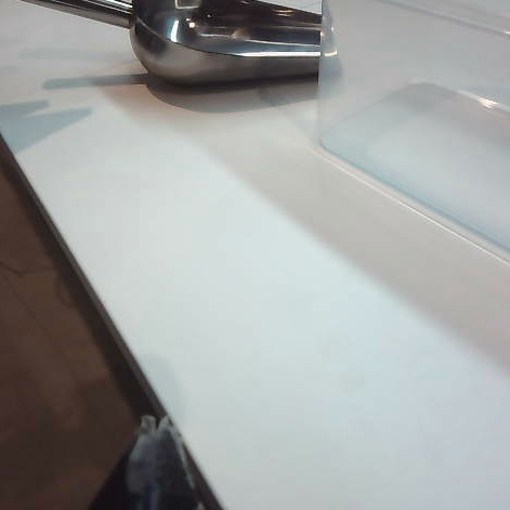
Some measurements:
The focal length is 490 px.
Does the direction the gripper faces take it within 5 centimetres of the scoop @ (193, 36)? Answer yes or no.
yes

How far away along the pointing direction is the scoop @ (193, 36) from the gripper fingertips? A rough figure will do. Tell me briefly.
The scoop @ (193, 36) lies ahead of the gripper tips, along the gripper axis, by 13 inches.

